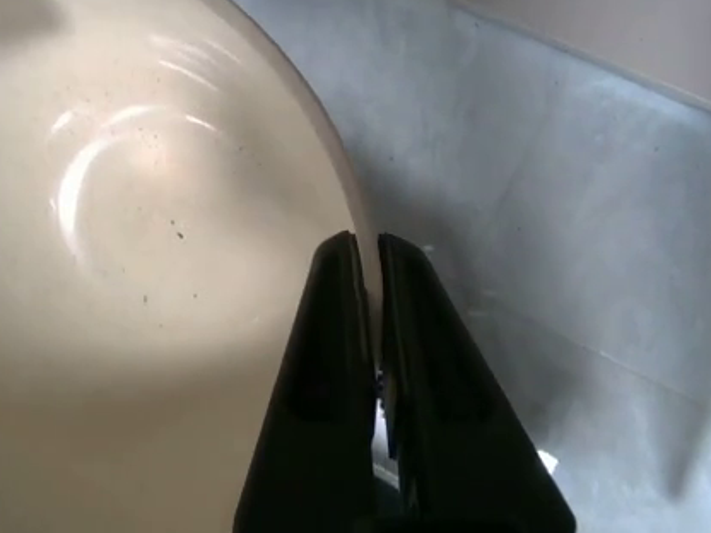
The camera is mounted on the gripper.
depth from camera for pixel (344, 111)
Answer in cm.
Answer: 63 cm
Next, the distance between pixel (361, 139) and pixel (491, 108). Answer in cm.
Answer: 14 cm
Which sits closer to the camera, pixel (443, 255) or pixel (612, 52), in this frame?
Answer: pixel (612, 52)
I want to know how far pixel (440, 238) is from the camera. Answer in cm.
Answer: 62 cm
